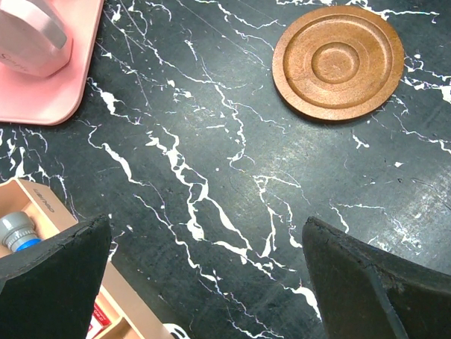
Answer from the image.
If the gripper moved sideways into the pale pink cup @ (4,30), which side of the gripper, left or right, would lead into the contact, as the camera sees it? -> left
Rotating the image by a full turn, which half holds the ringed brown coaster @ (338,62), right or left? -> right
